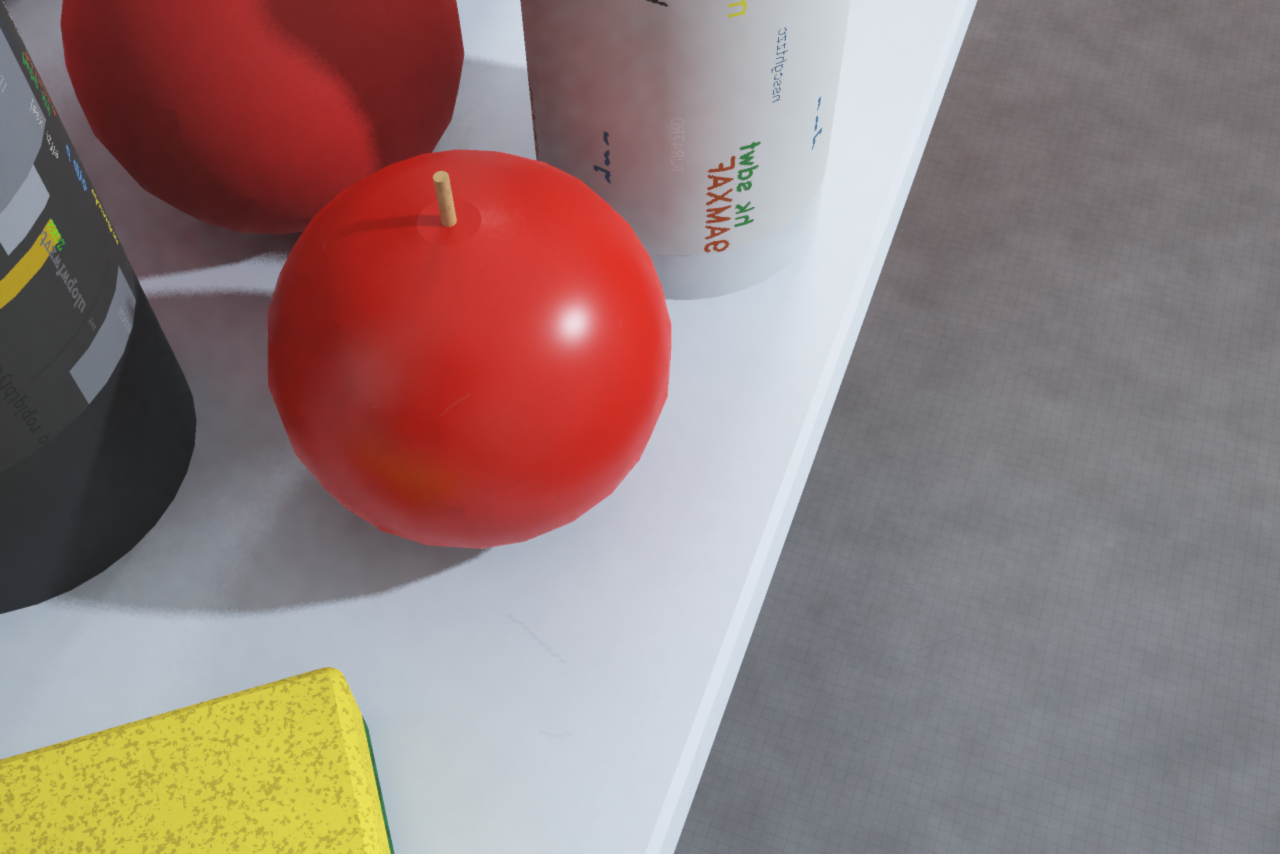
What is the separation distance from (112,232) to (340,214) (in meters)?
0.047

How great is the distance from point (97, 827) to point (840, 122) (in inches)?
9.05

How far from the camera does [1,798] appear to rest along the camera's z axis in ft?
0.683

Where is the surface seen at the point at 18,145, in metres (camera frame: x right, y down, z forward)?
(-0.094, -0.043, 0.200)

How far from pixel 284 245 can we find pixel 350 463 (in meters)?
0.106

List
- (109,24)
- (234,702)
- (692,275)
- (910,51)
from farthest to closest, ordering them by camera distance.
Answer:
(910,51) > (692,275) > (109,24) > (234,702)

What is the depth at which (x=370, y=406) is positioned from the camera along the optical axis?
0.699 feet

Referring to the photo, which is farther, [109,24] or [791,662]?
[791,662]

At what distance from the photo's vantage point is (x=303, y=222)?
0.284 m

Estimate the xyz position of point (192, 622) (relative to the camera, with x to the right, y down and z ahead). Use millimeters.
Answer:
(-86, 37, 252)

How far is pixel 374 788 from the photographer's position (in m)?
0.221

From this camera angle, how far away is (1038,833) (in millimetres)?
1055

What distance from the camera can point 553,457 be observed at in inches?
8.64

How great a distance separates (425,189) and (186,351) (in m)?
0.095

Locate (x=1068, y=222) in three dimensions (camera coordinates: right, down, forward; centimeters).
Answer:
(46.6, -22.3, 143.5)

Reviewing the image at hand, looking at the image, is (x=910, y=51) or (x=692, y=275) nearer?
(x=692, y=275)

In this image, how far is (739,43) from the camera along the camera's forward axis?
240 mm

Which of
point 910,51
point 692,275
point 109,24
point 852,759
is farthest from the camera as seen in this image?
point 852,759

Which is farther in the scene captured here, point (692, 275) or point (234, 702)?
point (692, 275)

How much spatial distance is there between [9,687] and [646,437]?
127mm

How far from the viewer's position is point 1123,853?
1.045 metres

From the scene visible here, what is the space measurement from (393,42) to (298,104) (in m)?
0.023

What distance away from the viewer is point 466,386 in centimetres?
21.1
